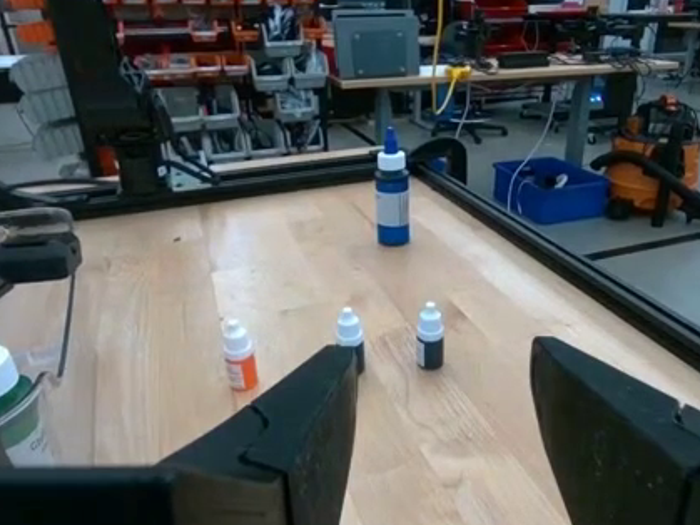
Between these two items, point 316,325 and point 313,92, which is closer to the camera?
point 316,325

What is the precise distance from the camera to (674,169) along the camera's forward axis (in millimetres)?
2783

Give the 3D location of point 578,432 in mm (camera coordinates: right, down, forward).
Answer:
(36, 26, 81)

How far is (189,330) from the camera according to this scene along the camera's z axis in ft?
1.458

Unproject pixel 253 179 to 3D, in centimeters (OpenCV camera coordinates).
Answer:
(-13.2, -11.5, 76.0)

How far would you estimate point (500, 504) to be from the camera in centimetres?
26.7

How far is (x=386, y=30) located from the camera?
2.460m

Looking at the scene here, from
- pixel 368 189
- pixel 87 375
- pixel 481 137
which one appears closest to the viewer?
pixel 87 375

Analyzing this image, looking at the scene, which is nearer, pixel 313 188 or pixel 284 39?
pixel 313 188

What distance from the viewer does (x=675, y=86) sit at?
16.938 ft

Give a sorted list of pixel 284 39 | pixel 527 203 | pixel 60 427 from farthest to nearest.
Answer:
pixel 527 203 → pixel 284 39 → pixel 60 427

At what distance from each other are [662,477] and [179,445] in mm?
310

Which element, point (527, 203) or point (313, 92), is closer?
point (313, 92)

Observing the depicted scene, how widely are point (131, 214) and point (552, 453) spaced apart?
704 millimetres

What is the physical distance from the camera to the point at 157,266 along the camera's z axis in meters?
0.560

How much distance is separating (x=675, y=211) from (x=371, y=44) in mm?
1947

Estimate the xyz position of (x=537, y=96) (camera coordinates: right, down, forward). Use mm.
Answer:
(1923, -1705, 5362)

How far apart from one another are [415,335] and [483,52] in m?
3.061

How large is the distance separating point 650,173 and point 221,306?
292.3cm

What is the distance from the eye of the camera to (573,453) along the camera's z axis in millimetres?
82

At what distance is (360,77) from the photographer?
2513 millimetres

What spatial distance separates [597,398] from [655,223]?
3.182 metres

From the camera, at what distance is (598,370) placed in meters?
0.083
